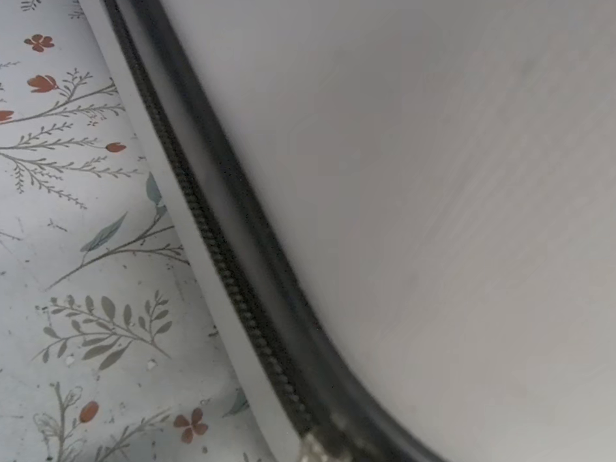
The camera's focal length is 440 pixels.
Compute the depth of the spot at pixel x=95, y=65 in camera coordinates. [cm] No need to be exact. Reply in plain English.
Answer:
The depth of the spot at pixel x=95, y=65 is 29 centimetres.
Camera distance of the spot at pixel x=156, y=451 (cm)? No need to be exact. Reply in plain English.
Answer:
The z-distance from the camera to the spot at pixel x=156, y=451 is 16 centimetres.
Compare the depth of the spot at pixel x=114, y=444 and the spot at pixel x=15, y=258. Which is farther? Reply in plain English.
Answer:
Of the spot at pixel x=114, y=444 and the spot at pixel x=15, y=258, the more distant from the viewpoint is the spot at pixel x=15, y=258.
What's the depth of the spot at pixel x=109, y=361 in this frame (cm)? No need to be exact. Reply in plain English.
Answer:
The photo places the spot at pixel x=109, y=361 at a depth of 18 centimetres.
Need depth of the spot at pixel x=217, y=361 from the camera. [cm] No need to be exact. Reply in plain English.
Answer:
The spot at pixel x=217, y=361 lies at roughly 19 centimetres from the camera.
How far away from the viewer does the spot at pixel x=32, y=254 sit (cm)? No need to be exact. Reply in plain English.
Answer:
The spot at pixel x=32, y=254 is at a depth of 20 centimetres.
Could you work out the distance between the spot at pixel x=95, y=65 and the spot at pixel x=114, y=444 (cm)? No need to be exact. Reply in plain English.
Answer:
Straight-line distance, the spot at pixel x=95, y=65 to the spot at pixel x=114, y=444: 22 centimetres.
